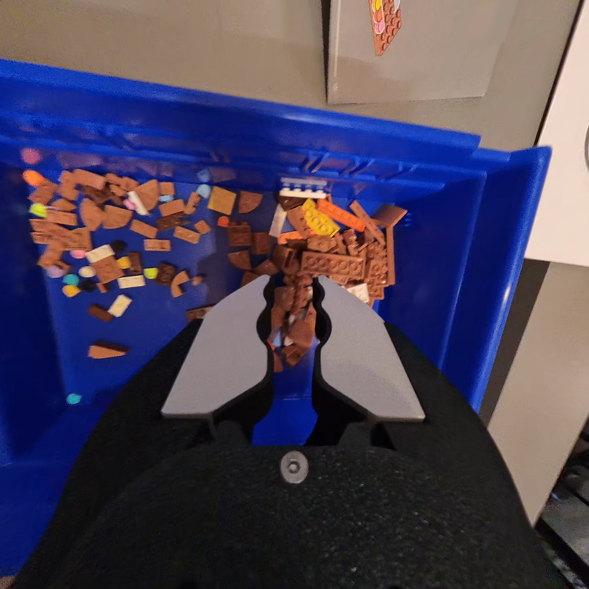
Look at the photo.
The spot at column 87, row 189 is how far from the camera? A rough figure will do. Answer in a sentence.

It's roughly 16 cm from the lens.

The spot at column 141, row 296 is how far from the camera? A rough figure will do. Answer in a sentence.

It's roughly 19 cm from the lens.

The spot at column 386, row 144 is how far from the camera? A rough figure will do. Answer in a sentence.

It's roughly 11 cm from the lens.

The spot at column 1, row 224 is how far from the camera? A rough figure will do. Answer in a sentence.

It's roughly 15 cm from the lens.

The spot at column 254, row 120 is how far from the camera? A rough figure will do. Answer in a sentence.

It's roughly 9 cm from the lens.

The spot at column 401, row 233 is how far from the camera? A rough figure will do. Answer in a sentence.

It's roughly 20 cm from the lens.

